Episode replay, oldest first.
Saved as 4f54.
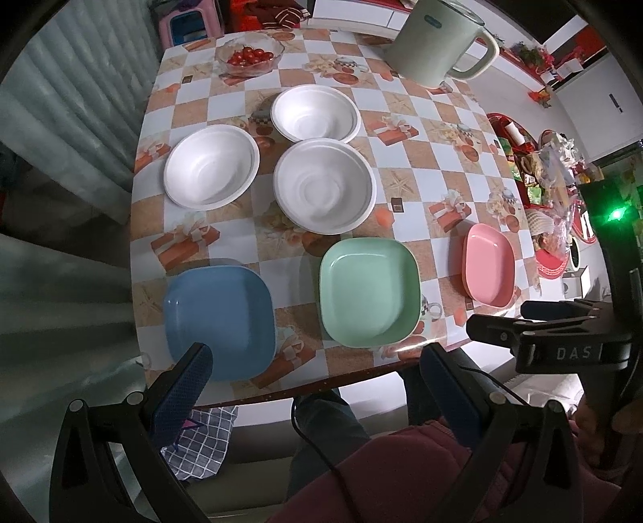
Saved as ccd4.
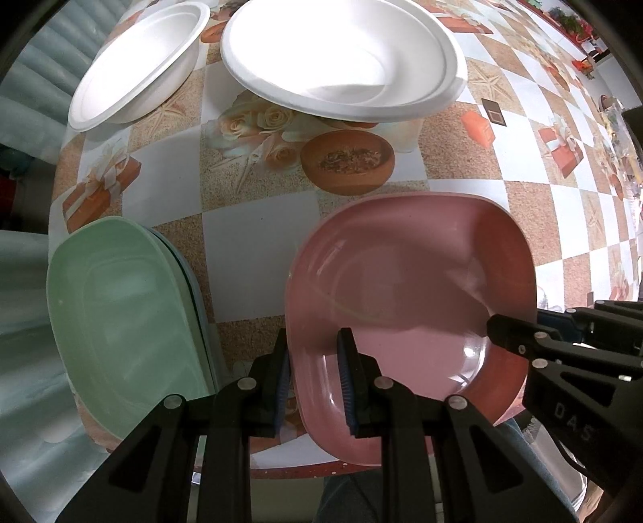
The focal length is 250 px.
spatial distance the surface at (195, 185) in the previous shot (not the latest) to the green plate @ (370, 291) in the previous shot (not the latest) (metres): 0.30
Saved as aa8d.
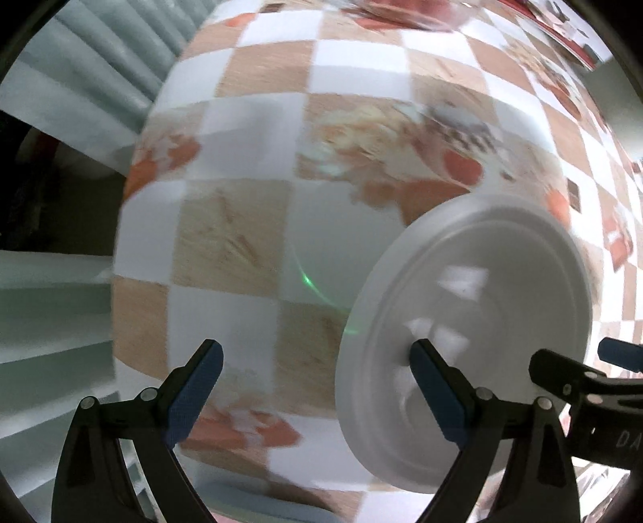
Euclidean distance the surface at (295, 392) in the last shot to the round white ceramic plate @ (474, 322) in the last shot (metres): 0.11
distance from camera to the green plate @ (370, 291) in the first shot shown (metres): 0.34
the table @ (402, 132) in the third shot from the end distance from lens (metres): 0.38
